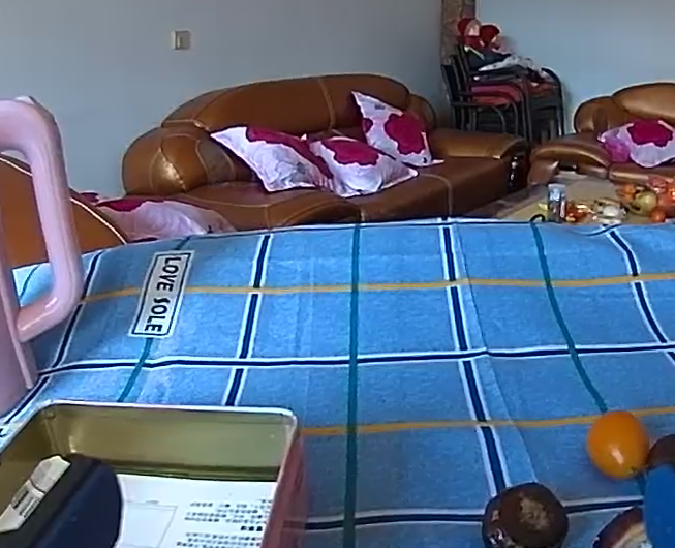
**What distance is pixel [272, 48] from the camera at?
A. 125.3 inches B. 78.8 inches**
A

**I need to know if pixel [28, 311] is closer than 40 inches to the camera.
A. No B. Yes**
B

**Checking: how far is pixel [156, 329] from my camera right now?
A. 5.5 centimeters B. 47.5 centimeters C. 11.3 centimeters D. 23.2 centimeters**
B

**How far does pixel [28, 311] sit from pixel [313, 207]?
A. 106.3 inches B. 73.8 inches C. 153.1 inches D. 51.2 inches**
B

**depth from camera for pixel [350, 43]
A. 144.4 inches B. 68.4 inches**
A

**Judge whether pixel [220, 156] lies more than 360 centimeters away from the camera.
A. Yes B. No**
B

